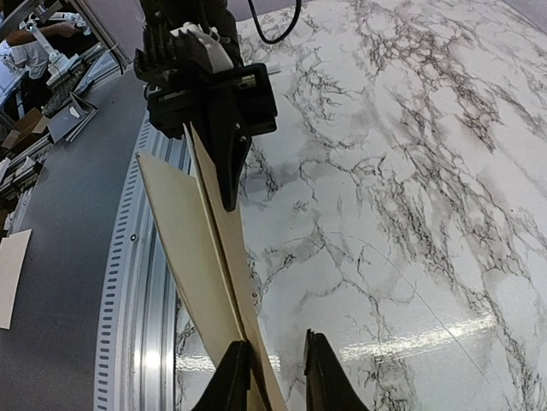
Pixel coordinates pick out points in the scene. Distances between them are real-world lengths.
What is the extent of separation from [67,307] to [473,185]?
0.554 meters

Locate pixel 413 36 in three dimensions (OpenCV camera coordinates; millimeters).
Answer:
(257, -292, 416)

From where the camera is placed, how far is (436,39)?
15.50 inches

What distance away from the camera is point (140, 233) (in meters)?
0.376

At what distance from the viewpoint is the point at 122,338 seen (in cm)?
30.1

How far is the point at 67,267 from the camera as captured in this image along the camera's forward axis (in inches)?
15.60

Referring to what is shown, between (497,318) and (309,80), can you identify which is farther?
(309,80)

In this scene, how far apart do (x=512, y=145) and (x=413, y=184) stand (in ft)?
0.489

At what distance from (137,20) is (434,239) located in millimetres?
837

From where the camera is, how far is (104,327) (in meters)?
0.317

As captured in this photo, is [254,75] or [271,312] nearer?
[254,75]

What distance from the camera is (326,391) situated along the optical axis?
0.065m

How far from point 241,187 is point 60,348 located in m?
0.355

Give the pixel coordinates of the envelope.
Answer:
(218,241)

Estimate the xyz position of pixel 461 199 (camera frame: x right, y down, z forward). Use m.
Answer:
(0.199, -0.005, 0.258)

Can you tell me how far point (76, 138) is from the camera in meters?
0.615

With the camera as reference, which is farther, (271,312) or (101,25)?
(101,25)

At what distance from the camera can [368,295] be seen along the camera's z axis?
246 mm
